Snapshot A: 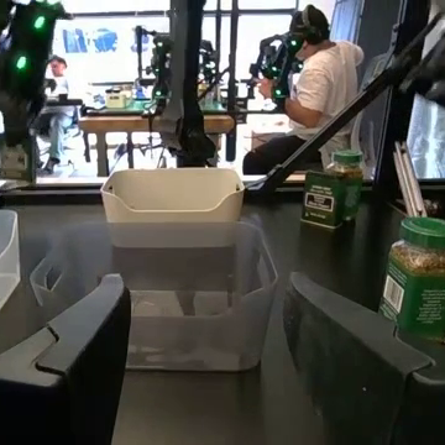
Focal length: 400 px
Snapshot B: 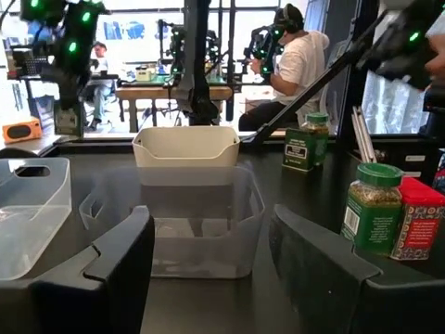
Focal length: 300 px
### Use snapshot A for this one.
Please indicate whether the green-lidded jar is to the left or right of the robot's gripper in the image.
Right

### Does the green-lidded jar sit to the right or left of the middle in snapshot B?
Right

